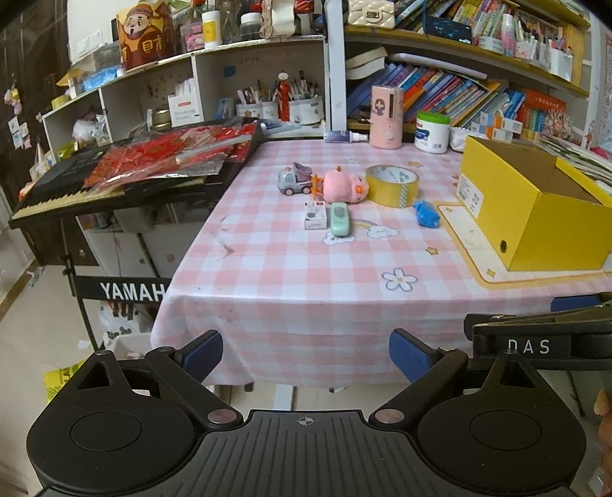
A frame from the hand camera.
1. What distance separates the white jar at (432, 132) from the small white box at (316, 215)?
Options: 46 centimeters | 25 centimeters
46 centimeters
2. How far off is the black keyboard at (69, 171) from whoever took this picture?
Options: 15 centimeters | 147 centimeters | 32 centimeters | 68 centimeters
68 centimeters
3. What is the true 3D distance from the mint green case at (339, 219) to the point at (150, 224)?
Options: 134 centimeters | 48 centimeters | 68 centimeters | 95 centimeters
95 centimeters
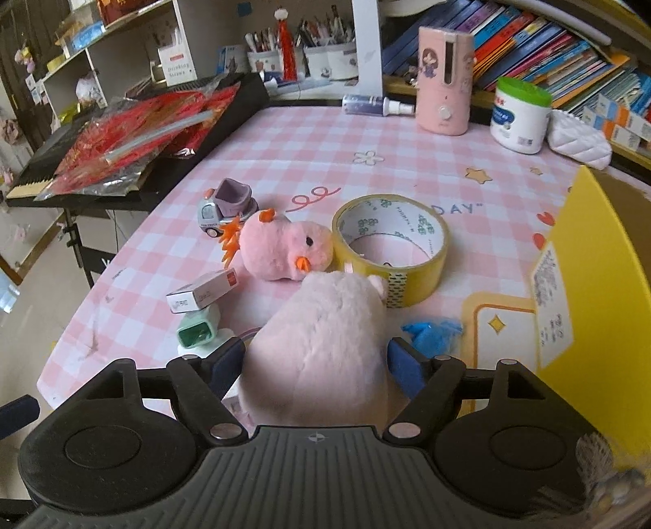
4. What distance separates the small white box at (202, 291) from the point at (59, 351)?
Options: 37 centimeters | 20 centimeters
20 centimeters
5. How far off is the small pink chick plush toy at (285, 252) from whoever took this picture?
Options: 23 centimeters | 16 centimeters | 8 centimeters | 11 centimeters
23 centimeters
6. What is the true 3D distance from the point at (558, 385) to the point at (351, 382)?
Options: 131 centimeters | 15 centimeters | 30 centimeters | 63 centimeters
15 centimeters
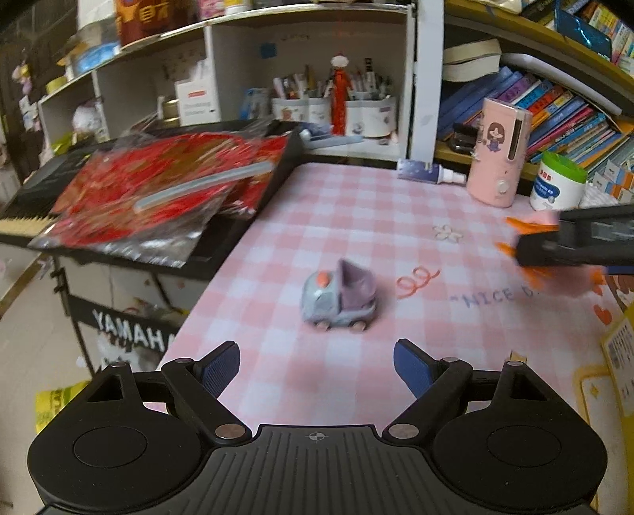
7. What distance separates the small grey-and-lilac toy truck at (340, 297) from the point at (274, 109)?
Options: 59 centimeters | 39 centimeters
59 centimeters
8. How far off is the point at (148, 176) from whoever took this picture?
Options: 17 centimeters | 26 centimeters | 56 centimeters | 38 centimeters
38 centimeters
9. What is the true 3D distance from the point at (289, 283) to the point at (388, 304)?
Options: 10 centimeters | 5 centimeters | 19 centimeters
10 centimeters
